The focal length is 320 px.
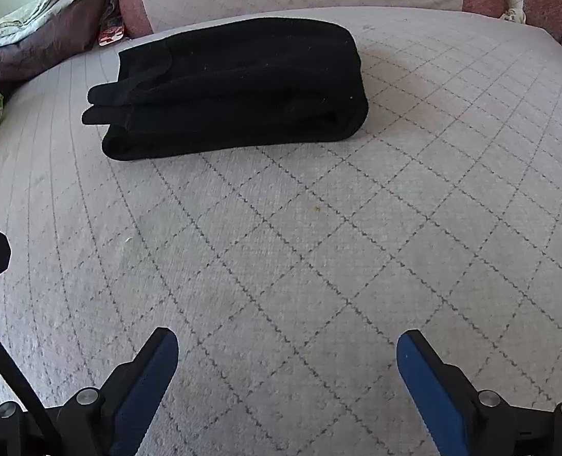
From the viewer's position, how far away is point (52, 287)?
0.179 meters

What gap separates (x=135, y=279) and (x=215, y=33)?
21.4cm

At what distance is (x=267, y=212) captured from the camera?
7.37 inches

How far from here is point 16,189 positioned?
27.5 cm

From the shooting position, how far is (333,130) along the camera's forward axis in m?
0.208

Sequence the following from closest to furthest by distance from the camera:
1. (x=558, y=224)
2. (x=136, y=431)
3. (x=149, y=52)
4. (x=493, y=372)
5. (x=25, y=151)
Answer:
(x=136, y=431) < (x=493, y=372) < (x=558, y=224) < (x=149, y=52) < (x=25, y=151)

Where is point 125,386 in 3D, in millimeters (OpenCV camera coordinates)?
(-46, 46, 78)

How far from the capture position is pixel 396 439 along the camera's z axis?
4.04 inches

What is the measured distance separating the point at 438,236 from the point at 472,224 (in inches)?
0.98

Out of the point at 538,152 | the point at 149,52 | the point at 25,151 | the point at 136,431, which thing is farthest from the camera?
the point at 25,151

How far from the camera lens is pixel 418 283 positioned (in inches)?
5.66

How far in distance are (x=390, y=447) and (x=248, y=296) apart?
9.8cm

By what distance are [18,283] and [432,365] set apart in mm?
278

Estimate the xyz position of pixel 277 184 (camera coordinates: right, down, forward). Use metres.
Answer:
(-0.002, -0.027, 0.200)

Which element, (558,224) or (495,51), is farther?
(495,51)

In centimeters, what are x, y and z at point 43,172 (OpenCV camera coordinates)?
(-26.3, -6.5, 27.8)

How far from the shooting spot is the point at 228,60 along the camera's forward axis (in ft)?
0.724

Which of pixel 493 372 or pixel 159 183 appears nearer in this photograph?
pixel 493 372

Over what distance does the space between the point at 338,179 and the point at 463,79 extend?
190 mm

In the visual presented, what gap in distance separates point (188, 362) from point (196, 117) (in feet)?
0.505

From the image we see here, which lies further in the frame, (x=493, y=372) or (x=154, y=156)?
(x=154, y=156)

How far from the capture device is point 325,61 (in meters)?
0.195

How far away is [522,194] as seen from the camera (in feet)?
0.537
